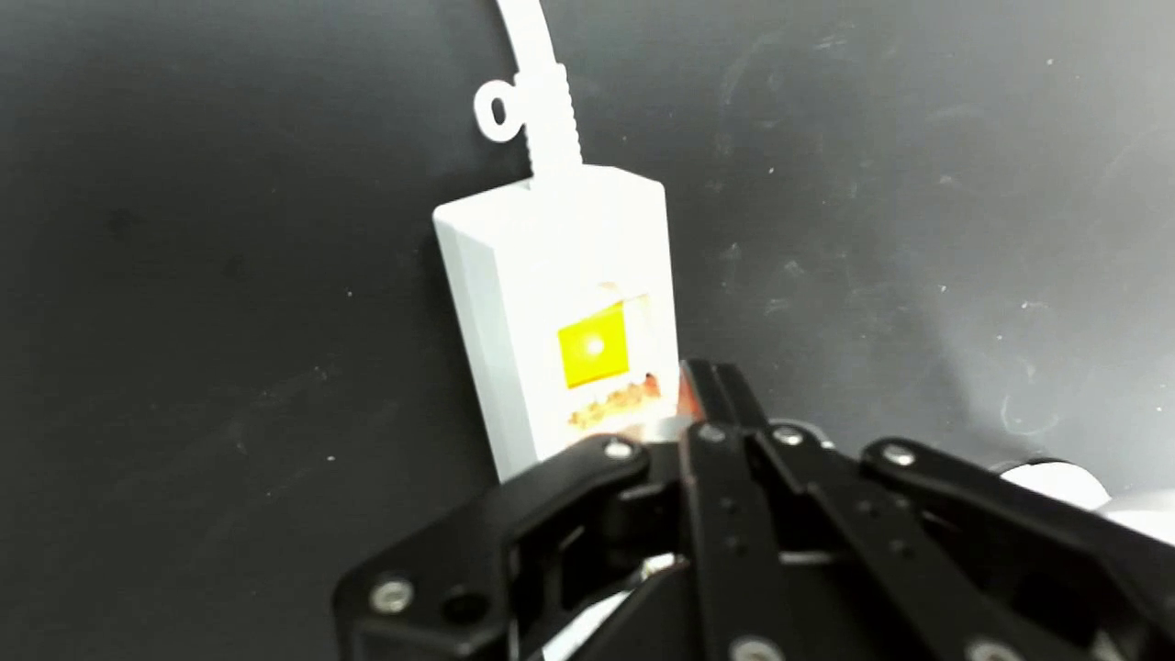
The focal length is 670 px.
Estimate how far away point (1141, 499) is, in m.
0.273
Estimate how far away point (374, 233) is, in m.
0.189
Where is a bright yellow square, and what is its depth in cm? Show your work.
Position in the image: (593, 342)
Endpoints: (562, 355), (625, 336)
Apparent size = √((625 − 562)² + (355 − 336)²) = 66 px
Actual size ≈ 1.7 cm
Depth = focal length × actual size / apparent size = 670 × 1.7 / 66 = 17.3 cm
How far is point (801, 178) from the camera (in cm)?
22.5
